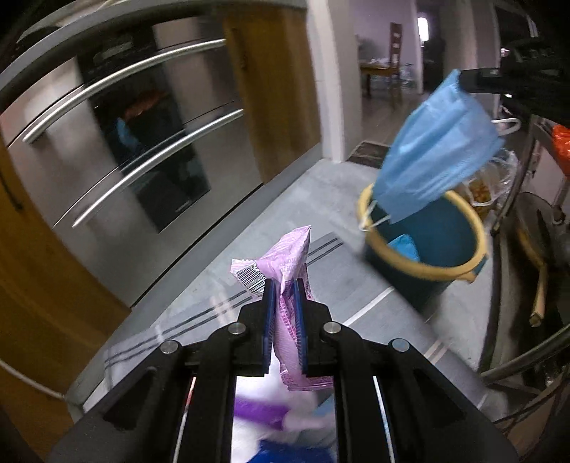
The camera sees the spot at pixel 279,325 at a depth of 11.2 cm.
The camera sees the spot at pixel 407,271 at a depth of 26.2 cm.
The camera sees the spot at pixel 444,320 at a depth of 41.0 cm.
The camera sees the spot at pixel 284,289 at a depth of 11.5 cm.
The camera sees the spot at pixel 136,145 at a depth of 36.5 cm.
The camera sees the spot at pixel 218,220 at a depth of 64.9 cm.
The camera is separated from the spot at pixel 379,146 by 105.9 cm.
